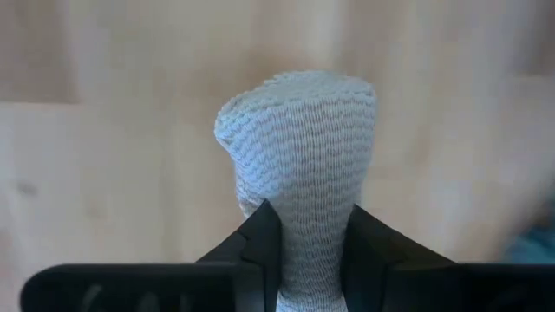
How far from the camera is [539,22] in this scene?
0.626 ft

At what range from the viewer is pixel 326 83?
0.297ft

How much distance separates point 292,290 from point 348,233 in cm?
2.8

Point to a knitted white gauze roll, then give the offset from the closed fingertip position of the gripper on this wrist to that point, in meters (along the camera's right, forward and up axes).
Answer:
[299, 165], offset (-0.005, -0.024, 0.016)

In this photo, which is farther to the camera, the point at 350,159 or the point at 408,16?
the point at 408,16

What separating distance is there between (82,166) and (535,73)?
0.314m

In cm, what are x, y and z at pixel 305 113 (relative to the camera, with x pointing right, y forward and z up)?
(0.8, 8.2, 1.3)

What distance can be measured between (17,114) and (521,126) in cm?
34.0

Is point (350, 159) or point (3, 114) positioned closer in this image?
point (350, 159)

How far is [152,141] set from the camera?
16.7cm

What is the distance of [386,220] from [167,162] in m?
0.175

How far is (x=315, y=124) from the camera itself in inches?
3.25

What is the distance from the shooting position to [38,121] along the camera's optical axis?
150 mm

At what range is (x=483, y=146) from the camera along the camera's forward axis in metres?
0.224

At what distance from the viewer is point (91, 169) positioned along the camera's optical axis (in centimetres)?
16.6

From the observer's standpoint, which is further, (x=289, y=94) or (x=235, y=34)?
(x=235, y=34)

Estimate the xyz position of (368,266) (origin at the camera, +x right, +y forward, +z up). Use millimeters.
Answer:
(21, 68, -26)

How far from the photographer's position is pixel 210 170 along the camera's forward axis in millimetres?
182
